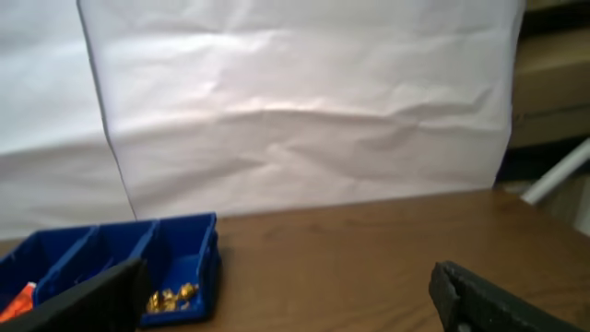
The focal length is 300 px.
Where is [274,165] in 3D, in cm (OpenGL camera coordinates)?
(-3.8, 0.7, -59.7)

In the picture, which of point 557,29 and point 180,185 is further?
point 557,29

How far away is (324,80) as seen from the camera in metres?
0.549

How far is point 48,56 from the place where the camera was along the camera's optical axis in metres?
0.504

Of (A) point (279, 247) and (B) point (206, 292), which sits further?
(A) point (279, 247)

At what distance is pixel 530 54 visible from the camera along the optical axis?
0.628 m

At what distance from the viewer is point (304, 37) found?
1.721 ft

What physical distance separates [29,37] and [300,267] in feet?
1.921

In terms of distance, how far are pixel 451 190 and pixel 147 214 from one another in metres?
0.660

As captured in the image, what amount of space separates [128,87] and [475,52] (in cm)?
64.4

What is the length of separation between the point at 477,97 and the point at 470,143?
9.6cm

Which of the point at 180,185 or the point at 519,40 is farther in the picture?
the point at 519,40

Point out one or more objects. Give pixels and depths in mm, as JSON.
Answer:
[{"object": "gold candies", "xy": [171, 297], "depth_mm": 422}, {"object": "tray", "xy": [184, 242], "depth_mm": 508}, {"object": "white backdrop", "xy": [304, 101], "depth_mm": 557}]

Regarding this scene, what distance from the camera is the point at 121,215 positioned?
60.7 cm

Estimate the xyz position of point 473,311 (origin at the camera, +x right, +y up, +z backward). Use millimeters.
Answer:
(48, -38, -79)

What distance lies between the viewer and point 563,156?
771mm

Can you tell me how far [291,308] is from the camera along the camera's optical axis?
40.8cm

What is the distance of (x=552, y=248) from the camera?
1.594ft
